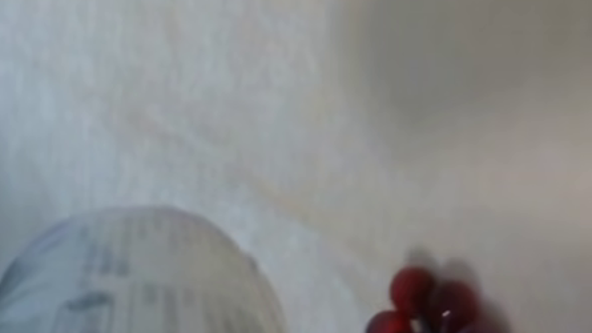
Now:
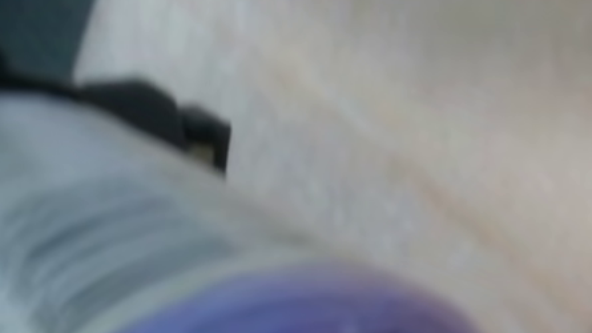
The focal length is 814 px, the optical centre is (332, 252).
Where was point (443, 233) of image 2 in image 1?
[276, 221]
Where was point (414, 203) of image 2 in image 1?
[250, 201]
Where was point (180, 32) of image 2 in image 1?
[47, 97]
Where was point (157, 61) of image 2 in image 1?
[35, 127]
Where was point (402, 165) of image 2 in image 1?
[235, 172]
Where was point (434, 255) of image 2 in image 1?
[274, 241]
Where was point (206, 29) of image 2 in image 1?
[67, 90]
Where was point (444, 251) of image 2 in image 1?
[280, 236]
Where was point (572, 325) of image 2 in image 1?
[378, 273]
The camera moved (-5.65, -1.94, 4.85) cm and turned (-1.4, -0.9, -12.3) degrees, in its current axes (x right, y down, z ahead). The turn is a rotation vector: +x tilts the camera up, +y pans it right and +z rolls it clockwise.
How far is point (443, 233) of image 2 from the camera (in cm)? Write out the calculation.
In image 1: (276, 221)
Lens distortion: small
Corrected for the turn = (276, 221) rotated by (1.4, 0.9, 12.3) degrees = (299, 191)
Shift in x = 299 - 443 = -144 px
Pixels from centre = 299 - 332 = -33 px
Depth = (focal length * move right - pixels from centre * move ahead) / shift = (814 * (-5.65) - (-33) * 4.85) / (-144) = (-4599.1 - (-160.05)) / (-144) = -4439.05 / (-144) = 30.8 cm
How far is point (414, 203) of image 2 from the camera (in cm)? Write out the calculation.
In image 1: (250, 201)
Lens distortion: small
Corrected for the turn = (250, 201) rotated by (1.4, 0.9, 12.3) degrees = (278, 166)
Shift in x = 278 - 414 = -136 px
Pixels from centre = 278 - 332 = -54 px
Depth = (focal length * move right - pixels from centre * move ahead) / shift = (814 * (-5.65) - (-54) * 4.85) / (-136) = (-4599.1 - (-261.9)) / (-136) = -4337.2 / (-136) = 31.9 cm
